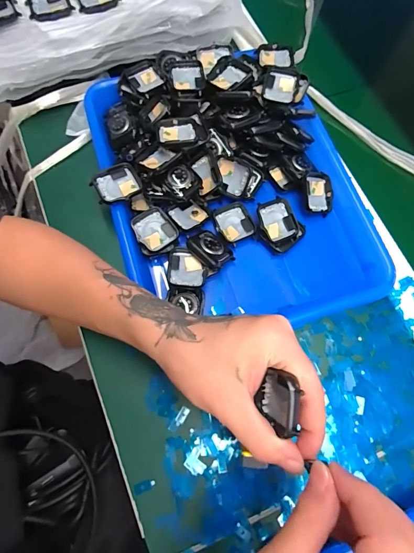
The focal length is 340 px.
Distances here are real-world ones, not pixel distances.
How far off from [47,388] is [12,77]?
1.170ft

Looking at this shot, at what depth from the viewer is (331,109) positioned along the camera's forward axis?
16.55 inches

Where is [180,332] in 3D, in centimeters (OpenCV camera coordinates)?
(-1.8, 3.8, 22.8)

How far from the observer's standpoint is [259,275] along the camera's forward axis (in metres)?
0.358

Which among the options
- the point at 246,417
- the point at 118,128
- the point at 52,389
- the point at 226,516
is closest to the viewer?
the point at 246,417

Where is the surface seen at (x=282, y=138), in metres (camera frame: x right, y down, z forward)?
(0.082, -0.151, 0.372)

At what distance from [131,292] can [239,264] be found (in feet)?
0.464

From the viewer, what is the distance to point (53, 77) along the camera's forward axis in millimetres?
397

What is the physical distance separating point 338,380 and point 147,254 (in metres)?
0.223

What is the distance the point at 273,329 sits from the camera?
20.4cm

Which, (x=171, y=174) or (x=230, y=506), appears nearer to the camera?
(x=230, y=506)

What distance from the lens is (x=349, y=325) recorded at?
342 mm

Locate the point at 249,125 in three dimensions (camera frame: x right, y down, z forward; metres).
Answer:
(0.044, -0.158, 0.357)

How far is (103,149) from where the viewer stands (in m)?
0.408

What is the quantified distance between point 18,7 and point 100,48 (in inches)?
3.80

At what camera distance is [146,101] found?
38.1 cm

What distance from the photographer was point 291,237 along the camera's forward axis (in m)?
0.358

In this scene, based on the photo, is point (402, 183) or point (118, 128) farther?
point (402, 183)

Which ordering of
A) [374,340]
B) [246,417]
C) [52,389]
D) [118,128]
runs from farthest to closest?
[52,389], [118,128], [374,340], [246,417]

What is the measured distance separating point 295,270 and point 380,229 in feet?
0.357

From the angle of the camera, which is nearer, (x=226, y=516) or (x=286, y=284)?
(x=226, y=516)

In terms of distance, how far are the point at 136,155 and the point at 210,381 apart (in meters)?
0.246

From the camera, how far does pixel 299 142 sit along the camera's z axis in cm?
37.9
